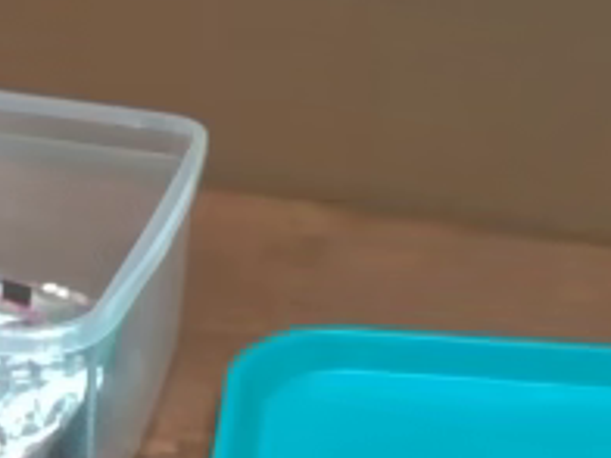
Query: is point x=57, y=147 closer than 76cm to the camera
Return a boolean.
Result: true
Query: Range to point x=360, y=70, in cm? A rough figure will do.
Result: 60cm
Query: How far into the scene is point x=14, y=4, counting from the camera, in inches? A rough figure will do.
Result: 25in
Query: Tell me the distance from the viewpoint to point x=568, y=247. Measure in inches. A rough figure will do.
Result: 24in
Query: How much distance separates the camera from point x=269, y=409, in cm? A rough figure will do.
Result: 42cm
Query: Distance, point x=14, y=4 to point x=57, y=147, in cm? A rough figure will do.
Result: 22cm
